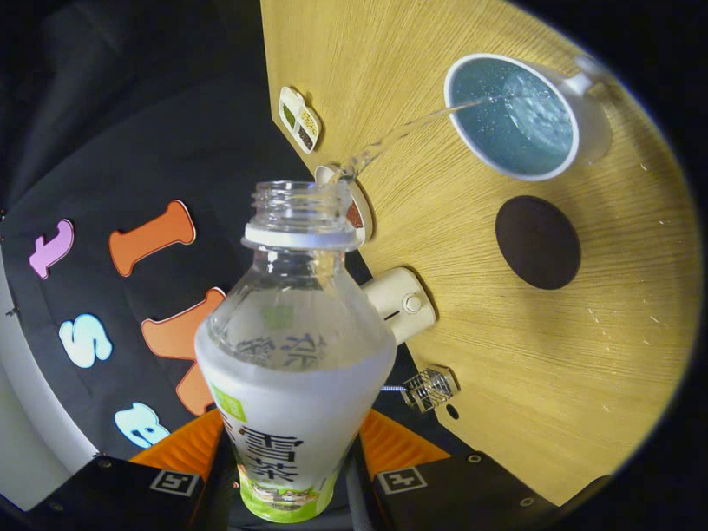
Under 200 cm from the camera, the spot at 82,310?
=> yes
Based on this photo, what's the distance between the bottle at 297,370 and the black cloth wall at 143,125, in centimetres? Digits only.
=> 117.9
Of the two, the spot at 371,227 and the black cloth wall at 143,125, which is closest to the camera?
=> spot at 371,227
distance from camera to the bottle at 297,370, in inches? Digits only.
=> 2.5
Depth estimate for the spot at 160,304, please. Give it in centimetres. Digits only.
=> 67.4
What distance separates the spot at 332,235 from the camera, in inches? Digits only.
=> 2.9
